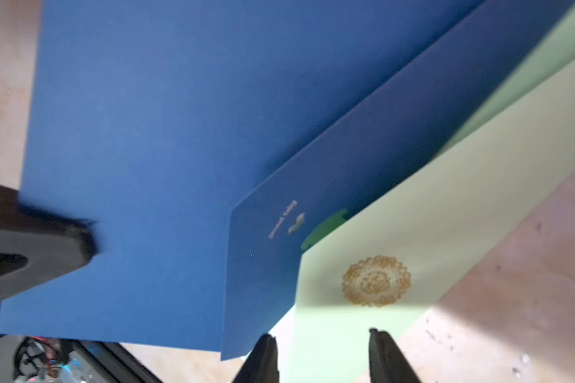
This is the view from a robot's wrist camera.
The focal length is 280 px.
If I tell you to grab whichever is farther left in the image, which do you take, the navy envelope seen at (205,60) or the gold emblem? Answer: the navy envelope
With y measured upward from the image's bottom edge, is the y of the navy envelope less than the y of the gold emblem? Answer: no
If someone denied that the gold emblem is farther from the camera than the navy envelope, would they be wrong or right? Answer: wrong
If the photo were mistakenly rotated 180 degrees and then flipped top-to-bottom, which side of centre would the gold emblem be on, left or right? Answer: left
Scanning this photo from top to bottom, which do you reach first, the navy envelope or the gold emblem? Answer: the navy envelope
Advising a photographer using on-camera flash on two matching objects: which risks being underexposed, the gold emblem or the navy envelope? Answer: the gold emblem
